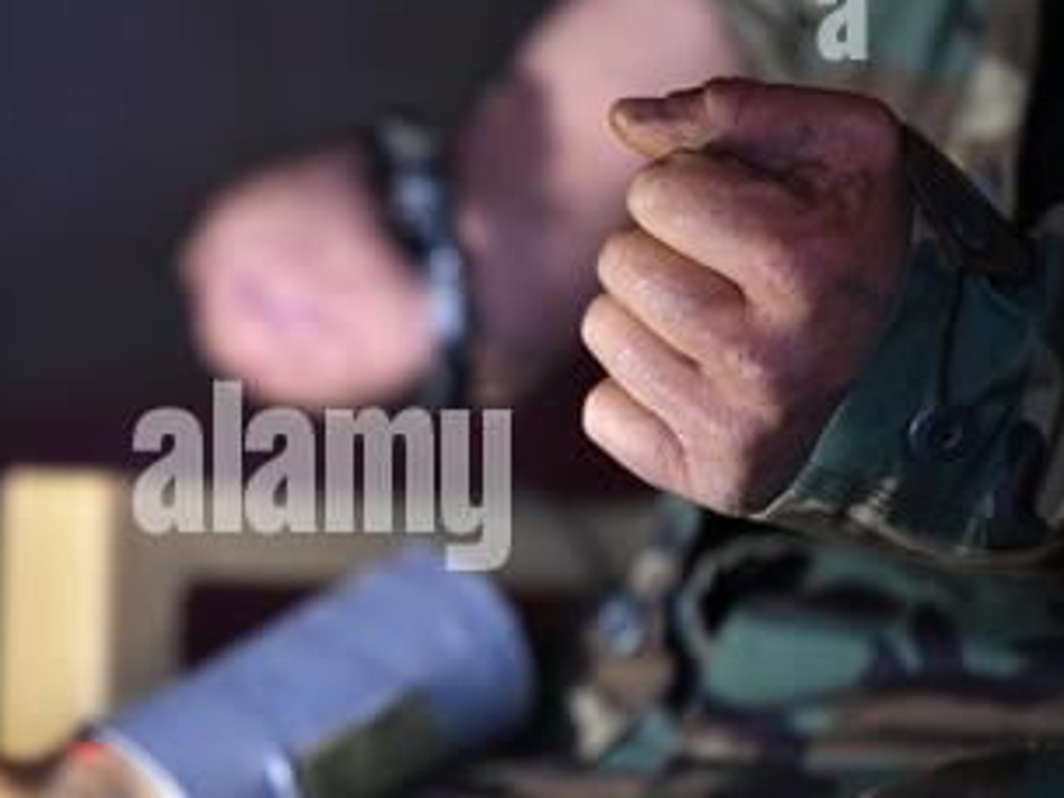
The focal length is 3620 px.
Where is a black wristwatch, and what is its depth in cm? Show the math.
Location: (428, 243)
Endpoints: (397, 117), (463, 404)
Size in the image = √((463 - 397)² + (404 - 117)²) = 294 px
Actual size ≈ 8.0 cm
Depth = focal length × actual size / size in the image = 3620 × 8.0 / 294 = 98.5 cm
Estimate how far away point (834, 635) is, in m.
0.904
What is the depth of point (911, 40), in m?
0.838
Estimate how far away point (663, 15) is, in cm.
90.9
